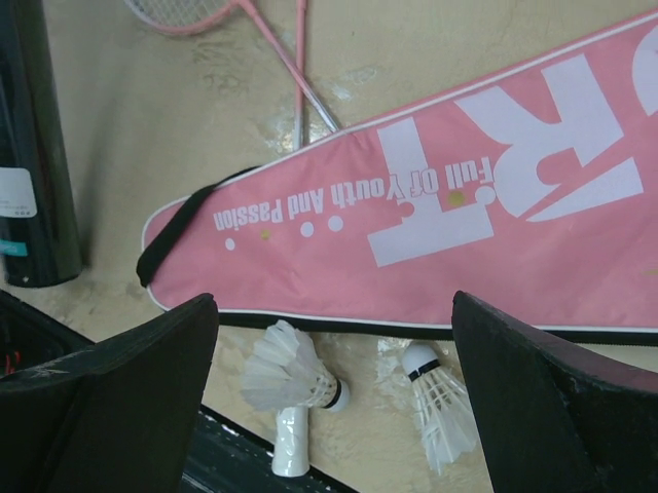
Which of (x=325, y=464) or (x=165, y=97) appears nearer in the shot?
(x=325, y=464)

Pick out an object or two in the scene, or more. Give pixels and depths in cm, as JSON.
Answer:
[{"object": "pink bag", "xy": [432, 205], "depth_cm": 27.7}]

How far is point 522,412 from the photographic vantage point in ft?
0.304

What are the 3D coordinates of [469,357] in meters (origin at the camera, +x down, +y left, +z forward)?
(0.034, -0.043, 0.130)

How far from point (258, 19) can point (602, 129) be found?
0.937 feet

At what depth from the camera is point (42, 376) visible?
72mm

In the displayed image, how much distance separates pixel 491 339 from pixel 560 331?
0.179 m

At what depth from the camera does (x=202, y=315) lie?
130mm

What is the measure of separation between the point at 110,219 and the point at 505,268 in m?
0.383

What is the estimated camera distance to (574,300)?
9.99 inches

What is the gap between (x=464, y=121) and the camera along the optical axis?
0.920ft

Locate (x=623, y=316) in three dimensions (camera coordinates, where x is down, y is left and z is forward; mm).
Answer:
(40, -177, 247)

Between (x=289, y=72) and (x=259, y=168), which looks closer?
(x=259, y=168)

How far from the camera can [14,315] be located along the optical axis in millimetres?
450

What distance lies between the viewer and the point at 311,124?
347 mm

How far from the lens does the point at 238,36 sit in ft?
1.220

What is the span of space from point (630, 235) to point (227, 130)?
0.327 m

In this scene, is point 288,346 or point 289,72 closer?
point 288,346
